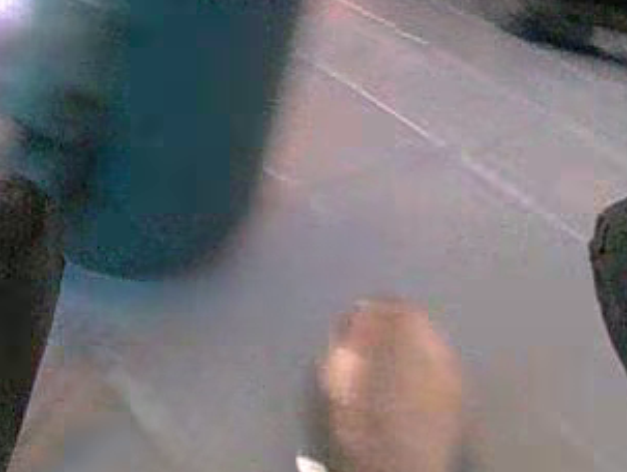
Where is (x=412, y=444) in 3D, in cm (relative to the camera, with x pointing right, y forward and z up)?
(2.2, 19.1, -4.5)

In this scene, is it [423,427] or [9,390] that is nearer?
[9,390]

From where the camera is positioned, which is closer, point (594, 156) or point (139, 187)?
point (139, 187)

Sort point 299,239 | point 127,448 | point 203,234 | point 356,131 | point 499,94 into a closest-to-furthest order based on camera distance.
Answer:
point 127,448, point 203,234, point 299,239, point 356,131, point 499,94

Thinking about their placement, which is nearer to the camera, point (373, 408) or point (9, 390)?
point (9, 390)

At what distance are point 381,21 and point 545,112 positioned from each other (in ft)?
0.452

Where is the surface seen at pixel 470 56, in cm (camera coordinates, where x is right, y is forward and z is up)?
(9.6, 51.9, 11.1)

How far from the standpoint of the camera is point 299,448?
7.78 inches

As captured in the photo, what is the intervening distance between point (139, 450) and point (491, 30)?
0.472 meters

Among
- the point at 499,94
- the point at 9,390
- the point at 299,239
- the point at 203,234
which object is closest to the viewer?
the point at 9,390

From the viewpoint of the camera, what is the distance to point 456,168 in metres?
0.366

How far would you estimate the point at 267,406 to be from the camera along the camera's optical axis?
0.679 ft

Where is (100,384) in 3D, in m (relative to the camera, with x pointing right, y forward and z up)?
(-0.050, 0.197, -0.034)

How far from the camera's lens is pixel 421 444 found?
0.192 metres

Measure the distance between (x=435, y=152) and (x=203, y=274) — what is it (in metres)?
0.164

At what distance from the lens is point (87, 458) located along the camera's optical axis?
0.582 ft

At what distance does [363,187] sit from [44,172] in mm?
158

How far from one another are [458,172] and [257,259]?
13.3 cm

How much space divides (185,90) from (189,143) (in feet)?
0.048

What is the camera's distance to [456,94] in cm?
45.0

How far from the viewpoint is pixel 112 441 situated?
183 millimetres

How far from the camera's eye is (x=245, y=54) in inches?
7.75

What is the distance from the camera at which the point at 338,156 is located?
13.61 inches
